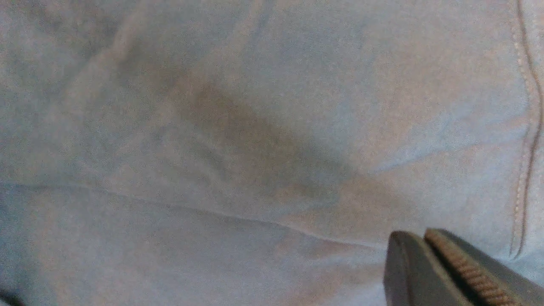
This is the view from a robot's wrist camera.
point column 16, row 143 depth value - 15 cm
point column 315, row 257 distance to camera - 18 cm
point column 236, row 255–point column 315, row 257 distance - 4 cm
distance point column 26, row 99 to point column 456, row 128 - 17 cm
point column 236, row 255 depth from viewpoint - 17 cm
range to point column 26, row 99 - 14 cm
